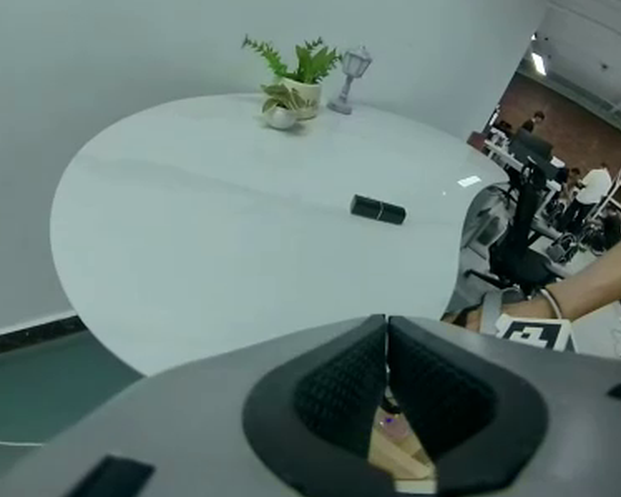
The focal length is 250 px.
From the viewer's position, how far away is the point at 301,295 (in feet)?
0.732

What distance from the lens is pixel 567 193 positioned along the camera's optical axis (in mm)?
2817

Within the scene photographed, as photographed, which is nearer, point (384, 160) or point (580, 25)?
point (384, 160)

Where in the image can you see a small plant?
(293, 83)

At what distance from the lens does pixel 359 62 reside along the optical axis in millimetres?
532

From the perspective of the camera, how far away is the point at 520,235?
1344 millimetres

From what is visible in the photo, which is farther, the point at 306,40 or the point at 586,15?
the point at 586,15

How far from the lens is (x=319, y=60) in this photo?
1.462ft

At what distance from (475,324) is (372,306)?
0.375 feet

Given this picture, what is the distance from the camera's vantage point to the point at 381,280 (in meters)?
0.252

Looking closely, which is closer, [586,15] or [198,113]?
[198,113]

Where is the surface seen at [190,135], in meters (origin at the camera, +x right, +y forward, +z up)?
(-0.189, 0.355, 0.159)

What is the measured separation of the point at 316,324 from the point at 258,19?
0.625m

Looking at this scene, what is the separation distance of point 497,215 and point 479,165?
2.000 metres

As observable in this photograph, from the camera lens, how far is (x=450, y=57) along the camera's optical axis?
812 mm

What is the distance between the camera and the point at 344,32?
1.796 ft

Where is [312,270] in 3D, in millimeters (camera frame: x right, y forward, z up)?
(2, 245, -20)

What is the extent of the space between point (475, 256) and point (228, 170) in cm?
246.0
